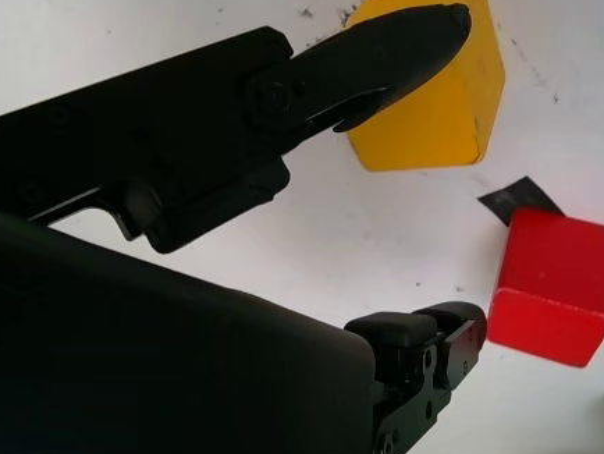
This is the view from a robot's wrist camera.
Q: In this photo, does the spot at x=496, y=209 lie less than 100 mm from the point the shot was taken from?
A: No.
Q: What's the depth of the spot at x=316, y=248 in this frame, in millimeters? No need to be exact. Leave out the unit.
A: 358
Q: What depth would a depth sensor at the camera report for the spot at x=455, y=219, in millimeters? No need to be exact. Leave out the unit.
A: 283
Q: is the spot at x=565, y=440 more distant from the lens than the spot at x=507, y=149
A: Yes.
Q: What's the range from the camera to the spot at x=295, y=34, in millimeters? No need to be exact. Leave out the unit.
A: 235
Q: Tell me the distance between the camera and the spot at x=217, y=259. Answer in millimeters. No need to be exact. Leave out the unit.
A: 427
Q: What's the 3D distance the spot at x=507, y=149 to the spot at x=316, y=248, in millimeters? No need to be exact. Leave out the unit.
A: 154
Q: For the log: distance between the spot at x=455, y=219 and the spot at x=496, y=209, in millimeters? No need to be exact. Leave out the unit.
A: 24
